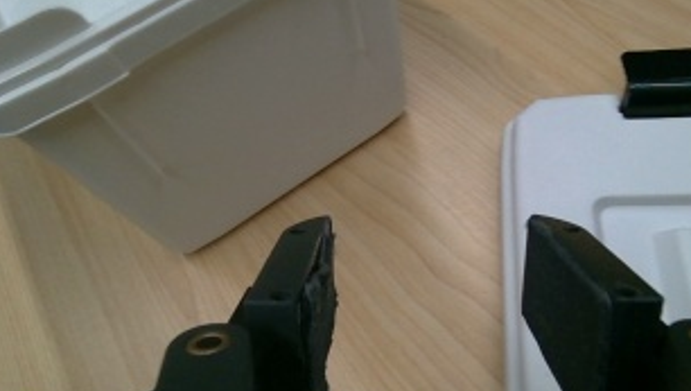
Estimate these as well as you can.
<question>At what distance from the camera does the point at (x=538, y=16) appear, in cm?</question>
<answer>31.0 cm</answer>
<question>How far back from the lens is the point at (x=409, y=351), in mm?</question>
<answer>217 mm</answer>
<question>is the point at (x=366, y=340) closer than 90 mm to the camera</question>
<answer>nope</answer>
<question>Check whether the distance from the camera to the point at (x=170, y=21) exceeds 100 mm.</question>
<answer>yep</answer>
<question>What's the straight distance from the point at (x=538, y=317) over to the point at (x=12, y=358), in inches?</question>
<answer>10.9 in</answer>
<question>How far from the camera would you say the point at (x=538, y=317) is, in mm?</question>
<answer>88 mm</answer>
